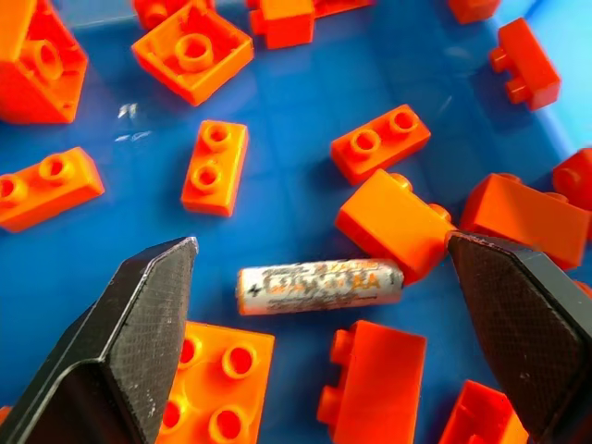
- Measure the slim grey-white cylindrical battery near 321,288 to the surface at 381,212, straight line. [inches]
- 1.1 inches
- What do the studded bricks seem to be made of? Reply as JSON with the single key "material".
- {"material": "plastic"}
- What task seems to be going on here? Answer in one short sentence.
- The gripper seems to be reaching to pick up a battery lying among toy bricks.
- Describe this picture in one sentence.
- Two dark gripper fingers are open on either side of a worn, pale cylindrical battery that lies among scattered orange-red toy bricks on a blue surface.
